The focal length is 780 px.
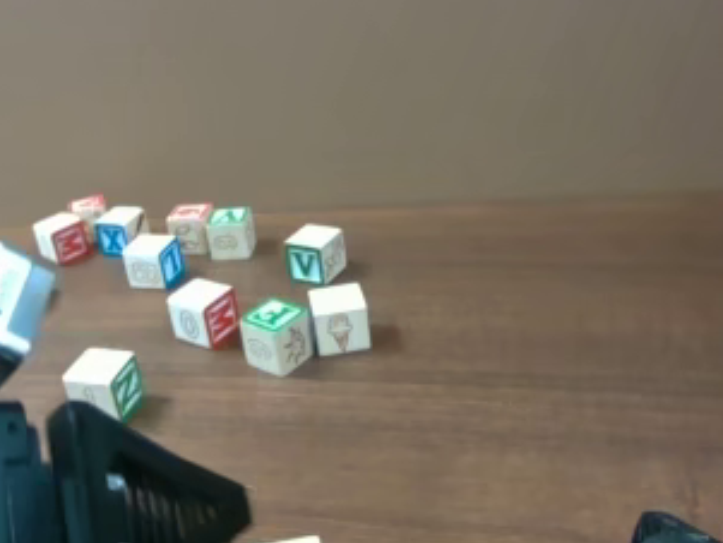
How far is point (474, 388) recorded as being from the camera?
414 millimetres

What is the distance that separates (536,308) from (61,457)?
0.33 metres

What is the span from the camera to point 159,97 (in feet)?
2.02

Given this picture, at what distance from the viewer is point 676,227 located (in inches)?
21.70

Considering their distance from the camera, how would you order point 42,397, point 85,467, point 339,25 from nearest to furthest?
point 85,467, point 42,397, point 339,25

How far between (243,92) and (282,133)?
0.04 m

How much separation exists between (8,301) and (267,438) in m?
0.18

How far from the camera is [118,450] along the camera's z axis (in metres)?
0.23

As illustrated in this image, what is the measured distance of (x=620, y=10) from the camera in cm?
54.6

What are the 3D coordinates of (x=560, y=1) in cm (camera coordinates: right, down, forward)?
(13.2, -18.3, 54.8)

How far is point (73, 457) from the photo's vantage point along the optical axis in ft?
0.69

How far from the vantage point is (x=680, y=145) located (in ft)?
1.92

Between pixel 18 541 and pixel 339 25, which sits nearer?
pixel 18 541

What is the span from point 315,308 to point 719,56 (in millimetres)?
329

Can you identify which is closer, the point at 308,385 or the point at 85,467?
the point at 85,467

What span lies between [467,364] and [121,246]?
299 mm

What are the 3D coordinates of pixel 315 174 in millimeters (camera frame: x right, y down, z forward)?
(-39, -79, 632)

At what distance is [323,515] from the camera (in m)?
0.34

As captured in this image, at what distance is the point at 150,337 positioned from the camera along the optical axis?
485mm

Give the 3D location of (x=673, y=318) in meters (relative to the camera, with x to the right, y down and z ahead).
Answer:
(0.168, 0.025, 0.455)

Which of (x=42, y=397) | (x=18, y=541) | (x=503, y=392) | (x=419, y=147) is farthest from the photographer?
(x=419, y=147)

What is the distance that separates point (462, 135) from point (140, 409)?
32.1 cm

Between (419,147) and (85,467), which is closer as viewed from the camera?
(85,467)
